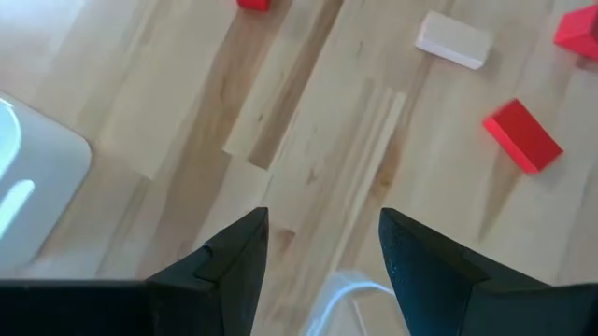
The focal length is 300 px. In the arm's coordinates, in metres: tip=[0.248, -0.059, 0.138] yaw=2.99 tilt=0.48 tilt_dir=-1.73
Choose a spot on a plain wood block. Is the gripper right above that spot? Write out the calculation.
Plain wood block: at (452, 41)
Spot straight below the gripper: (312, 216)
Offset right in the picture ≈ 0.124 m
Offset up in the picture ≈ 0.153 m
Picture right, in the arm's axes = (cos(yaw), sin(yaw)) = (cos(2.99), sin(2.99)) = (-0.989, 0.151)
Picture up, in the arm's axes = (-sin(yaw), cos(yaw)) = (-0.151, -0.989)
Move = offset right × picture right + offset up × picture up = 0.124 × (-0.989, 0.151) + 0.153 × (-0.151, -0.989) = (-0.146, -0.133) m
New position = tip + move = (0.248, -0.059) + (-0.146, -0.133) = (0.102, -0.192) m
Length of the move = √((-0.146)² + (-0.133)²) = 0.197 m
Lined up (within 0.02 m)? 0.197 ≥ 0.02, so no
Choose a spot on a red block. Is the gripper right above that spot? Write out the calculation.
Red block: at (521, 137)
Spot straight below the gripper: (312, 216)
Offset right in the picture ≈ 0.178 m
Offset up in the picture ≈ 0.067 m
Picture right, in the arm's axes = (cos(yaw), sin(yaw)) = (cos(2.99), sin(2.99)) = (-0.989, 0.151)
Picture up, in the arm's axes = (-sin(yaw), cos(yaw)) = (-0.151, -0.989)
Move = offset right × picture right + offset up × picture up = 0.178 × (-0.989, 0.151) + 0.067 × (-0.151, -0.989) = (-0.186, -0.039) m
New position = tip + move = (0.248, -0.059) + (-0.186, -0.039) = (0.062, -0.098) m
Length of the move = √((-0.186)² + (-0.039)²) = 0.190 m
Lined up (within 0.02 m)? 0.190 ≥ 0.02, so no
